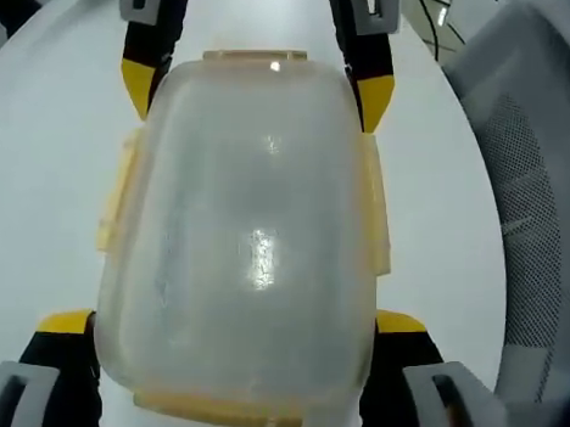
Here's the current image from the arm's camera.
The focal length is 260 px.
Question: What's the camera depth reading for the point at (87, 197)?
(1) 0.097 m
(2) 0.173 m
Answer: 2

Question: From the camera's point of view, is the point at (52, 116) more than 0.1 m away?
(1) Yes
(2) No
Answer: 1

Question: The point at (100, 186) nearer to the lens than the point at (292, 32)?
(1) No
(2) Yes
Answer: 2

Question: how far between the point at (206, 4) and the point at (134, 377)
(1) 0.896 m
(2) 0.442 m
Answer: 2

Question: In this picture, how far from the camera is the point at (206, 4)?
(1) 0.283 m
(2) 0.423 m
(3) 0.189 m
Answer: 1

Question: Depth ordering question: the point at (134, 377) in front of the point at (448, 172) relative to the camera?
(1) Yes
(2) No
Answer: 1

Question: Find the distance between the point at (448, 172) and the point at (100, 186).
(1) 0.440 m
(2) 0.300 m
Answer: 2

